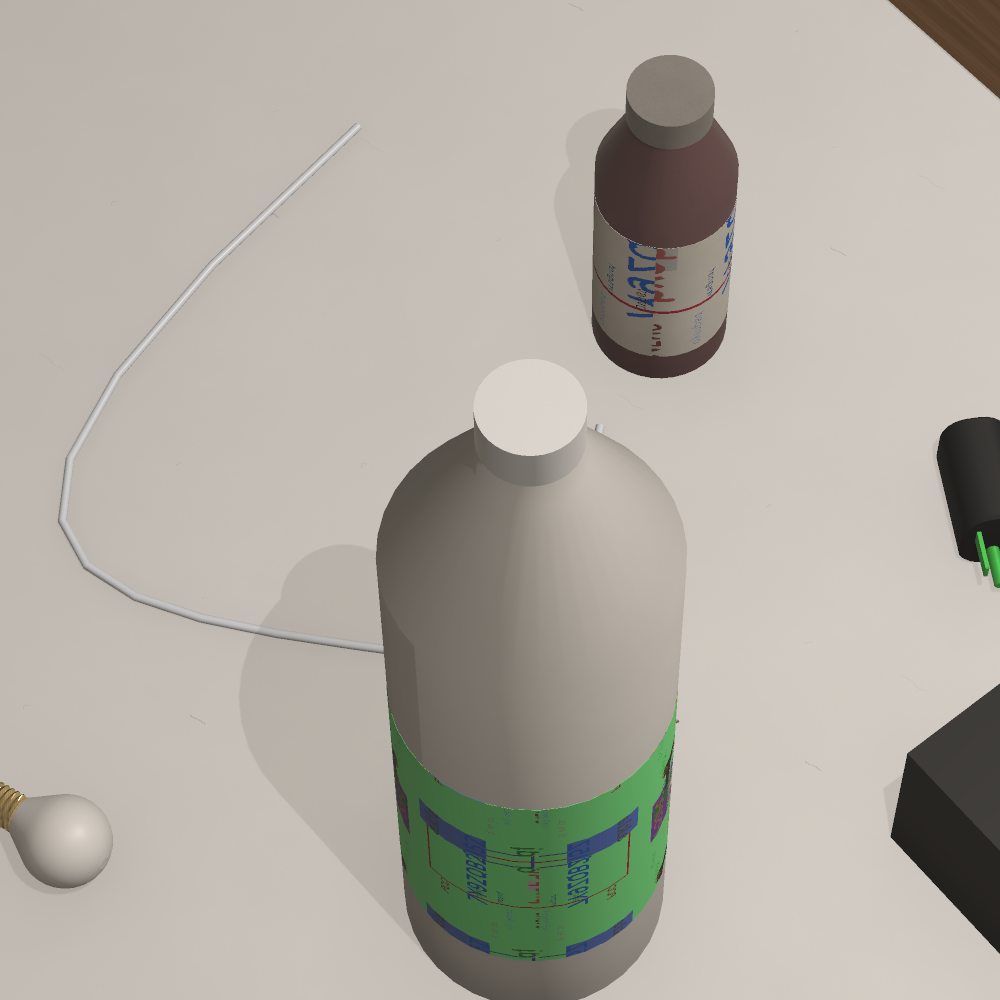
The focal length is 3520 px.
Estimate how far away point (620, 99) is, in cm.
136.0
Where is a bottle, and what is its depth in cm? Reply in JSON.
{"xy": [663, 223], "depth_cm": 121.1}
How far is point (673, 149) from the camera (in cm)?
119.3
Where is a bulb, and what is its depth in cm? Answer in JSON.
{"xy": [57, 836], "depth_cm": 117.3}
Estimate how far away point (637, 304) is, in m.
1.26
